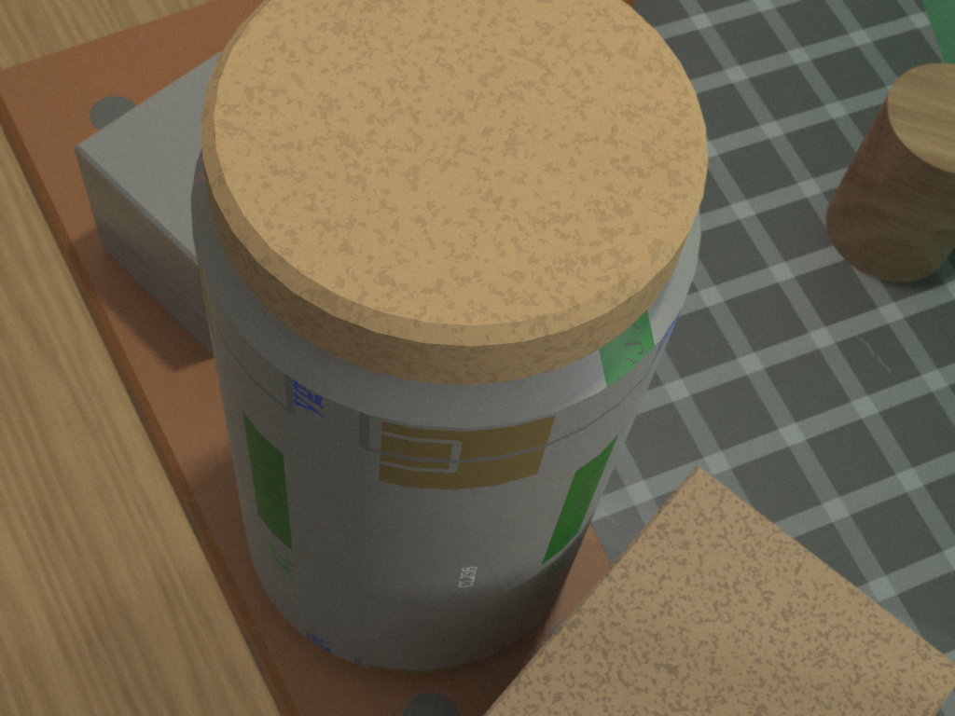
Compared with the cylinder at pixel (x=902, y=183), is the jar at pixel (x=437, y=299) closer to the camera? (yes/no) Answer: Yes
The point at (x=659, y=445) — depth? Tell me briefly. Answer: Maybe 0.339 metres.
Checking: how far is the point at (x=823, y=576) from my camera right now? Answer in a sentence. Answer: It's 0.264 metres away.
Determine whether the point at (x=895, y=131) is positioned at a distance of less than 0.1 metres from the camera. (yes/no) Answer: No
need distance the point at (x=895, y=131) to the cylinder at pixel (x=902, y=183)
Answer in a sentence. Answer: I'd say 0.014 metres.
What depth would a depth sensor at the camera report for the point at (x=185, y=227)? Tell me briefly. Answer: Roughly 0.306 metres from the viewpoint.
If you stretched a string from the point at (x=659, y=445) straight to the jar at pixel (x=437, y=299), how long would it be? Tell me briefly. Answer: Roughly 0.173 metres.
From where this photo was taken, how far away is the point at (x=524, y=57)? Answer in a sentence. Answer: Its depth is about 0.197 metres.
